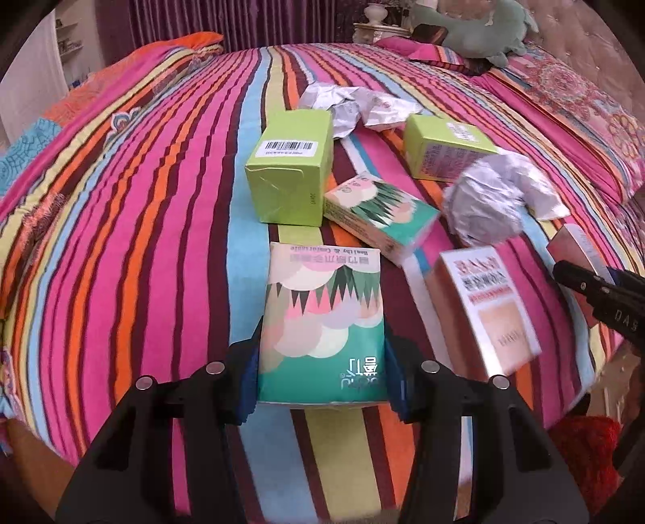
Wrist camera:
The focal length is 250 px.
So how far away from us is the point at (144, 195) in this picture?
Estimated at 208 millimeters.
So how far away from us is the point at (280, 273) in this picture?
Estimated at 95 millimeters.
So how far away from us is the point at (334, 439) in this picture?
Estimated at 106 millimeters.
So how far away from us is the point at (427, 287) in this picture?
Estimated at 150 millimeters.
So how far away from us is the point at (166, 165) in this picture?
Estimated at 237 millimeters.
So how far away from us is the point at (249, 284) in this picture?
Estimated at 153 millimeters.
